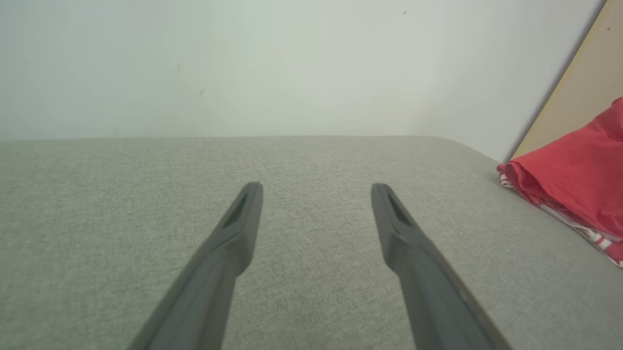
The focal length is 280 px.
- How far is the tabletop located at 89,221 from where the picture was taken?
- The depth is 15.8 centimetres.
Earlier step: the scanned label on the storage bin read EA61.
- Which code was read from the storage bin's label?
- The label's code was EA61.
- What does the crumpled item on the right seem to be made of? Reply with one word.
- Fabric
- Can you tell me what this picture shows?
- Two dark gripper fingers reach over a mostly empty grey surface, with a crumpled red item at the right and a pale wall behind.
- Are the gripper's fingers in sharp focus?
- No, they look soft and blurry.
